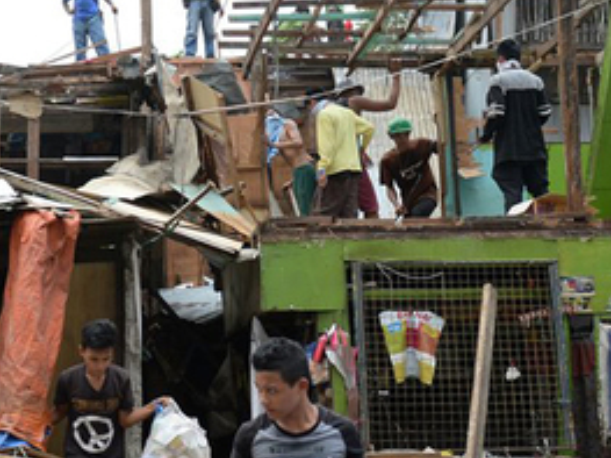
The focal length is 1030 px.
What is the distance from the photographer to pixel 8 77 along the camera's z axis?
11.7m

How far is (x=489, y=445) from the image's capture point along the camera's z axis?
9.18m

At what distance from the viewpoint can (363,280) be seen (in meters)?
9.22

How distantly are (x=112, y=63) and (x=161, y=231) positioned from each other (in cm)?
399

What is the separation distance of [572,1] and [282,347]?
22.9 feet

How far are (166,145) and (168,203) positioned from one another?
1154 millimetres

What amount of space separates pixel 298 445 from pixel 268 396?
0.28 m

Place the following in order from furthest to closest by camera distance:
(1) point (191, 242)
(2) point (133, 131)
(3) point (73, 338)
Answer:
1. (2) point (133, 131)
2. (3) point (73, 338)
3. (1) point (191, 242)

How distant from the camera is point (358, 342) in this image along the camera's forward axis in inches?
354

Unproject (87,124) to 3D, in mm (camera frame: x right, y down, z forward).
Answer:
(-2673, -1284, 12540)

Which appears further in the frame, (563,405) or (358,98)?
(358,98)

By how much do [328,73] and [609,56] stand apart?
5100mm

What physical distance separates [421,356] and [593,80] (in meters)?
9.50

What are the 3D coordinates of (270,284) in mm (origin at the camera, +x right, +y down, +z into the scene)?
(-309, 487, 9014)

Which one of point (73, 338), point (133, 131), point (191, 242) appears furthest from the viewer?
point (133, 131)

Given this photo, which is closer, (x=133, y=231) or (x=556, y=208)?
(x=133, y=231)

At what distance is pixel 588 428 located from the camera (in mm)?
9378

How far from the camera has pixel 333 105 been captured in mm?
10590

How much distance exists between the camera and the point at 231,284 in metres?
11.0

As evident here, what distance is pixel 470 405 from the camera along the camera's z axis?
9.06 meters

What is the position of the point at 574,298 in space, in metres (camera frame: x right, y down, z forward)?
(2.33, 0.63, 9.42)

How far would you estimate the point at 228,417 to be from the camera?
10931 millimetres
